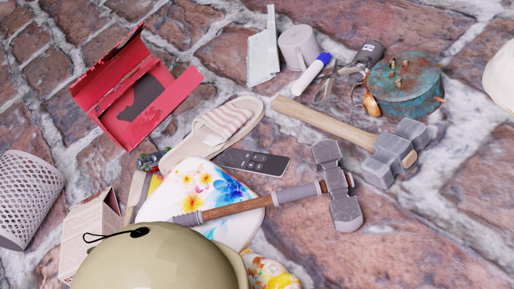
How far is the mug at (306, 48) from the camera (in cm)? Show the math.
Opposite edges: (287, 28), (305, 70)
Physical span across the line of sight ≈ 9.8 cm
Span in pixels = √((305 − 287)² + (70 − 28)²) = 46 px
Focal length ≈ 460 px
Depth = focal length × physical span / span in pixels = 460 × 9.8 / 46 = 98.0 cm
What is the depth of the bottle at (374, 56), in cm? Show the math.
Opposite edges: (382, 45), (347, 84)
Physical span across the line of sight ≈ 10.2 cm
Span in pixels = √((382 − 347)² + (84 − 45)²) = 52 px
Depth = focal length × physical span / span in pixels = 460 × 10.2 / 52 = 90.2 cm
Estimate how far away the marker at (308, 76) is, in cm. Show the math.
Opposite edges: (328, 52), (293, 94)
Physical span across the line of sight ≈ 11.3 cm
Span in pixels = √((328 − 293)² + (94 − 52)²) = 55 px
Depth = focal length × physical span / span in pixels = 460 × 11.3 / 55 = 94.5 cm
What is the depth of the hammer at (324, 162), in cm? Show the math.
Opposite edges: (175, 223), (336, 141)
Physical span across the line of sight ≈ 29.0 cm
Span in pixels = √((336 − 175)² + (223 − 141)²) = 181 px
Depth = focal length × physical span / span in pixels = 460 × 29.0 / 181 = 73.7 cm
